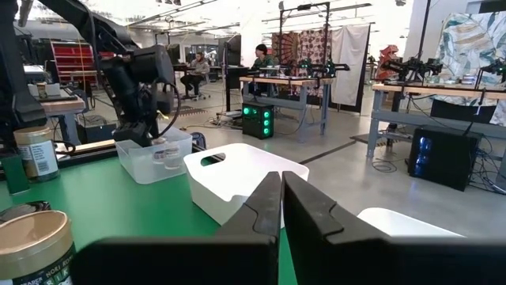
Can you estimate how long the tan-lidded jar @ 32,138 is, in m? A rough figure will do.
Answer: 0.12 m
